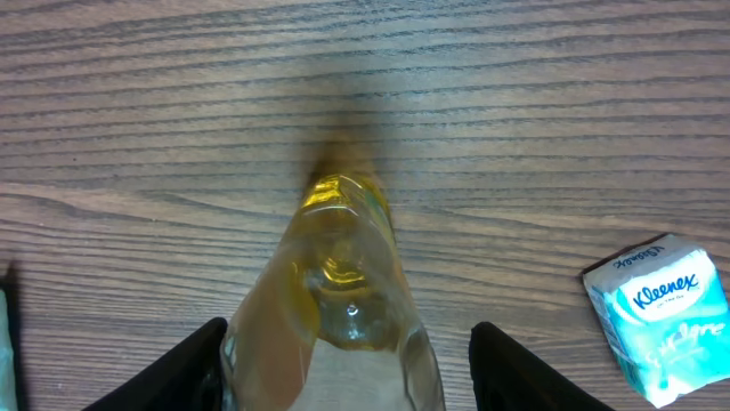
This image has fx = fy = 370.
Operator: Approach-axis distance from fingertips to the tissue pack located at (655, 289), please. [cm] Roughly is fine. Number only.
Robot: 7
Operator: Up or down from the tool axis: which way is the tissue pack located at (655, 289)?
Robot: down
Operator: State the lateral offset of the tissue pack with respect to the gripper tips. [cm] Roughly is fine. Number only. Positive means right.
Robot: +14
